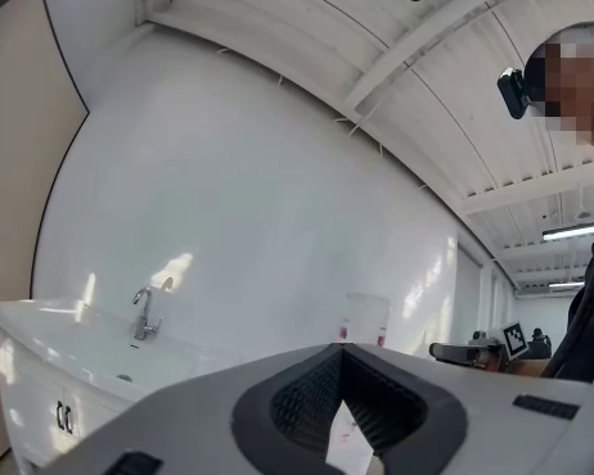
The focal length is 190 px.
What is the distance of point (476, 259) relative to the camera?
2.650 metres

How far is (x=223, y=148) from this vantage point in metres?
1.209

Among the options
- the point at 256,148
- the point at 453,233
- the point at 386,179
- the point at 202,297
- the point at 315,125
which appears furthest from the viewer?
the point at 453,233

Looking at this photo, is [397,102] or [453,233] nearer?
[397,102]

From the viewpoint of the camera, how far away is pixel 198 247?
1.056 metres

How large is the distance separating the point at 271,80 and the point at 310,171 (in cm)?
92.7

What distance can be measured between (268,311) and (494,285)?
5067 mm

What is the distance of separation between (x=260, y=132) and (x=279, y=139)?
14.4 centimetres

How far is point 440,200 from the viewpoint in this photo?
212.5 centimetres

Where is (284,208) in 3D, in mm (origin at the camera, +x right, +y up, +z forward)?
(-82, 190, 1287)

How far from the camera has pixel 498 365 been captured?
0.605 ft

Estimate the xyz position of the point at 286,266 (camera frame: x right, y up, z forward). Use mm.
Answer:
(-70, -179, 1213)

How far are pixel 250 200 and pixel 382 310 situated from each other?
1001 mm

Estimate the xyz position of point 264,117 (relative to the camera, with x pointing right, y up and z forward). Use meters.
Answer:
(-0.271, 0.891, 1.358)

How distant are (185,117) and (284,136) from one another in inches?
27.39

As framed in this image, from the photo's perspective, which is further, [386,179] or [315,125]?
[386,179]

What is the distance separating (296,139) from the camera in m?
1.428

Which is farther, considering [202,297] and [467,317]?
[467,317]

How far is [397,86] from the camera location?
1.245 meters

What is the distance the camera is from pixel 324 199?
141.6 centimetres

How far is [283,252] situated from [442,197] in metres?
2.047

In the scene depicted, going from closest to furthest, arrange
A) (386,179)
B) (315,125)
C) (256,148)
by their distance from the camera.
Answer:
(256,148), (315,125), (386,179)

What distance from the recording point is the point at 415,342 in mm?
1501
